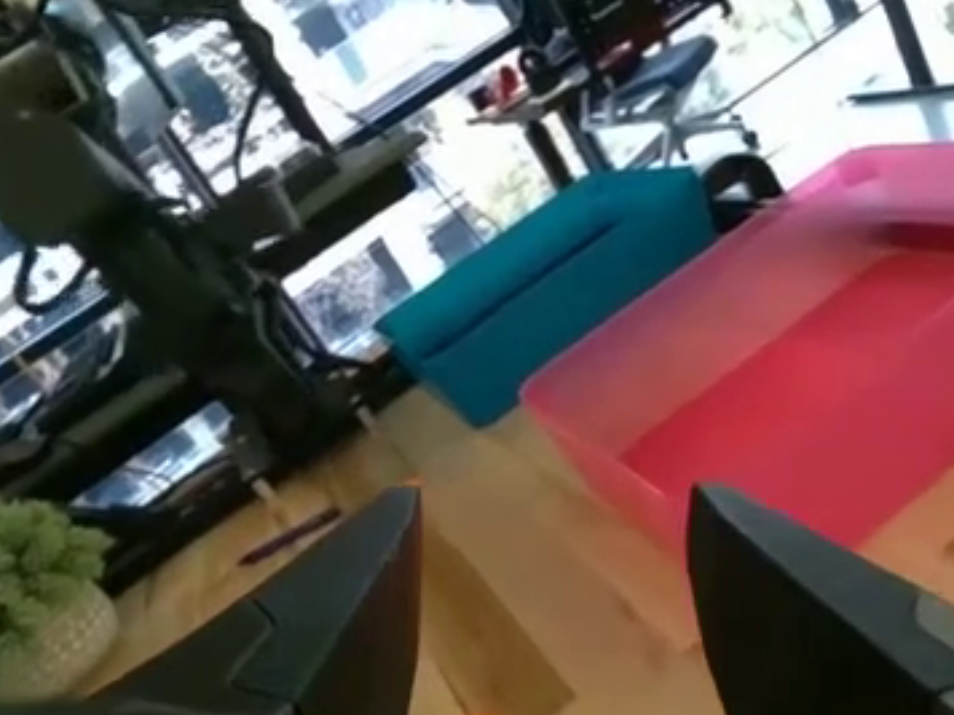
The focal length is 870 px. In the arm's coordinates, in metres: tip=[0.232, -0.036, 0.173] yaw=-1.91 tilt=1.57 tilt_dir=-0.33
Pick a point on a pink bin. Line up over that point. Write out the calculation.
Pink bin: at (802, 378)
Going straight down, the gripper lands: below the image
Offset right in the image: about 0.080 m
Offset up in the image: about 0.342 m
Image right, in the arm's axes = (cos(yaw), sin(yaw)) = (cos(-1.91), sin(-1.91)) = (-0.333, -0.943)
Image up, in the arm's axes = (-sin(yaw), cos(yaw)) = (0.943, -0.333)
Move = offset right * image right + offset up * image up = 0.080 * (-0.333, -0.943) + 0.342 * (0.943, -0.333) = (0.296, -0.189) m
Target = tip + move = (0.232, -0.036) + (0.296, -0.189) = (0.528, -0.225) m
Length of the move = sqrt(0.296^2 + (-0.189)^2) = 0.351 m
Lined up to begin with (within 0.02 m)? 0.351 >= 0.02, so no
